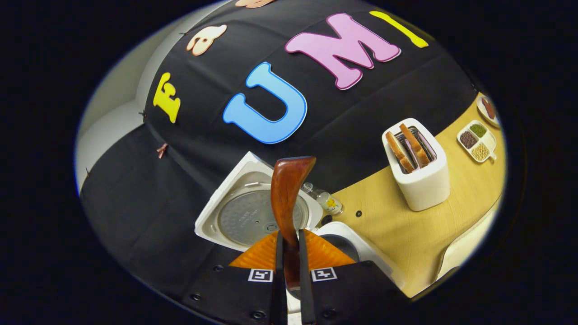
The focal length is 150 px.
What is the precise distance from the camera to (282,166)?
95 mm

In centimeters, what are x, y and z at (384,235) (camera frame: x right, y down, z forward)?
(26.7, 22.4, 30.0)

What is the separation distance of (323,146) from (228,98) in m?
0.46

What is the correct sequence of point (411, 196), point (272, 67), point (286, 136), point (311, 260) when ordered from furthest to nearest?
point (286, 136), point (272, 67), point (411, 196), point (311, 260)

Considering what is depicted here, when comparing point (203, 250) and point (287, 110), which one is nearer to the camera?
point (287, 110)

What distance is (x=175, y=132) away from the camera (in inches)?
25.06

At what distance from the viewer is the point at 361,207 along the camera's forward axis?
0.46 meters

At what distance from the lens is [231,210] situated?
0.854ft

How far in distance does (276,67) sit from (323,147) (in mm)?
395

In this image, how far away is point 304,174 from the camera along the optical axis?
0.10 metres

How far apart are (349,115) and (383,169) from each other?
0.27 meters

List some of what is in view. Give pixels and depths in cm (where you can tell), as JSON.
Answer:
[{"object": "small bottle", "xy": [325, 202], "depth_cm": 48.2}, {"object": "spoon", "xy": [286, 194], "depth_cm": 9.8}, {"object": "plate", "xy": [493, 120]}, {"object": "cooker lid", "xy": [246, 217], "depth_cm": 27.9}, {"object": "white toaster", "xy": [422, 180]}]

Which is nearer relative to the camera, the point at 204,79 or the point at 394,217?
the point at 394,217

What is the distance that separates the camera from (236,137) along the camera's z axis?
2.019 ft

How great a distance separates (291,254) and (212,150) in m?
0.71

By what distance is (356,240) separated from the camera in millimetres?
220

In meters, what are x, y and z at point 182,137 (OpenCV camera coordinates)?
(-0.608, -0.177, 0.650)

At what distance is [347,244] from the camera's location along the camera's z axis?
226mm
